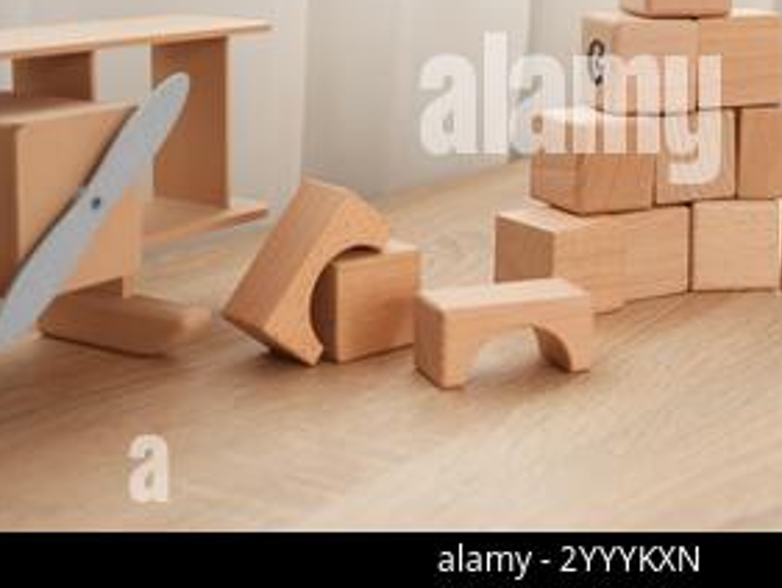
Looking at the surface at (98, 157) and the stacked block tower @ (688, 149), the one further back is the stacked block tower @ (688, 149).
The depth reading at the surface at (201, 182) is 35 inches.
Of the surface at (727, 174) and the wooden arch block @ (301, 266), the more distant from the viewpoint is the surface at (727, 174).
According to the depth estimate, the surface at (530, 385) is 33 inches from the camera.
